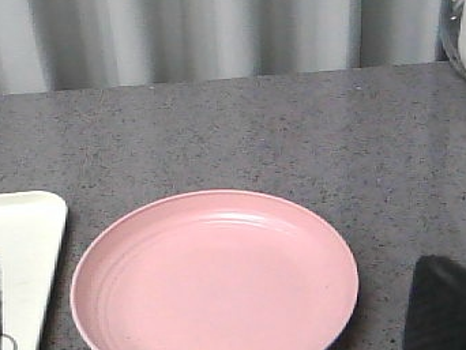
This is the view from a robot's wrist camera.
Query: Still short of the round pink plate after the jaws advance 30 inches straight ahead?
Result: No.
